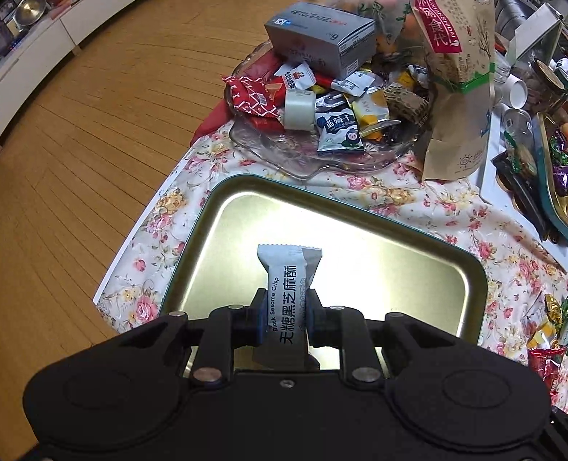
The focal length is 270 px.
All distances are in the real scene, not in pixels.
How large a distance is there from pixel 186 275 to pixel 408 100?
316 millimetres

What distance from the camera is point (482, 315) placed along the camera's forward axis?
0.21 metres

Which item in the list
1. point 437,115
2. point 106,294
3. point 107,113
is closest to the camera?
point 437,115

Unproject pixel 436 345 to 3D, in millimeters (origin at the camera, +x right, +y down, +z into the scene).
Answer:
(50, 38, 72)

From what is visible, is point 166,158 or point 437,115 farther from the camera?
point 166,158

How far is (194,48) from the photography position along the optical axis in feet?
2.65

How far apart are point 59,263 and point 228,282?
2.193 ft

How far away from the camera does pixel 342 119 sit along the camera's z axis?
0.27 m

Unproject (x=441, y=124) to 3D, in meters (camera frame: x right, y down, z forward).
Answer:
(0.159, -0.107, 0.224)

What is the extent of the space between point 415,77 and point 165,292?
0.41 metres

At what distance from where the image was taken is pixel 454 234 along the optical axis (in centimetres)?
26.6

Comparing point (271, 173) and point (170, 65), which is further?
point (170, 65)

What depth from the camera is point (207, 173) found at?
272 mm

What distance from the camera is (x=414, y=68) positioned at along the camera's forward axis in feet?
1.00

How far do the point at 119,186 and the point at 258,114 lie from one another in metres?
0.55

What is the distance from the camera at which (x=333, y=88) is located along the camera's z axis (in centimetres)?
28.5

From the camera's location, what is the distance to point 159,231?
0.834ft

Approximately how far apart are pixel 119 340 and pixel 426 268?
0.27 metres

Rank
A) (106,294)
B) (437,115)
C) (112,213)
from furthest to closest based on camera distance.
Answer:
(112,213)
(106,294)
(437,115)

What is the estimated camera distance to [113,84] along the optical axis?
775 millimetres

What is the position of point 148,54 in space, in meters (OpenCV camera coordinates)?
(-0.552, -0.713, 0.821)

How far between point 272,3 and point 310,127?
1.15m

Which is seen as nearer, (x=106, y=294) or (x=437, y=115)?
(x=437, y=115)
